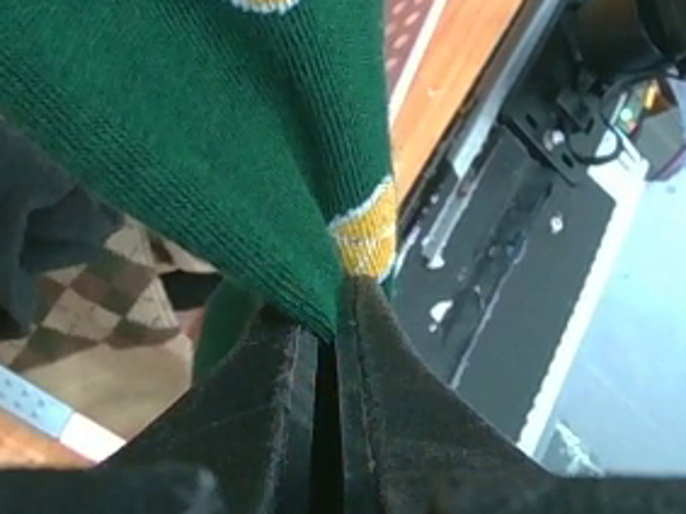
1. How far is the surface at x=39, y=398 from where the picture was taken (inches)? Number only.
13.6
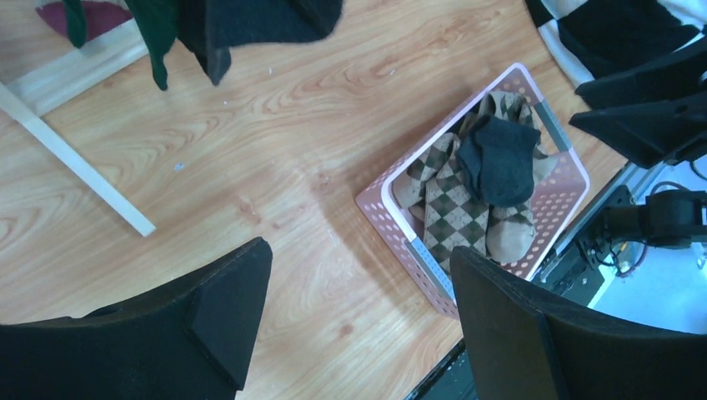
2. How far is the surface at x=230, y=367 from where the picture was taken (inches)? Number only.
4.1
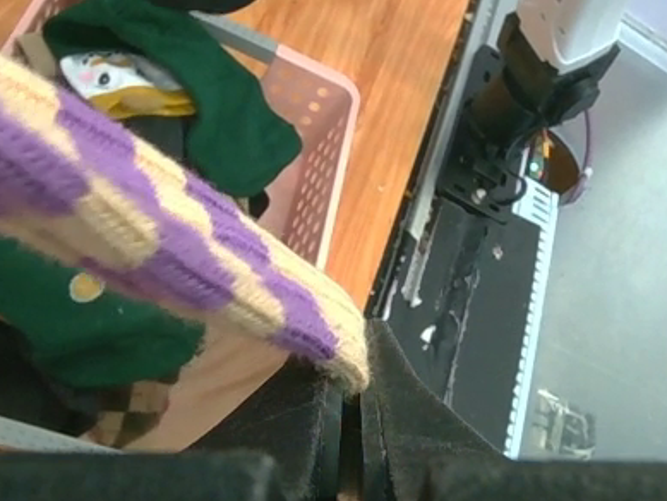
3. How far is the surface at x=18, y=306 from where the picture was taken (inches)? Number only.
13.7
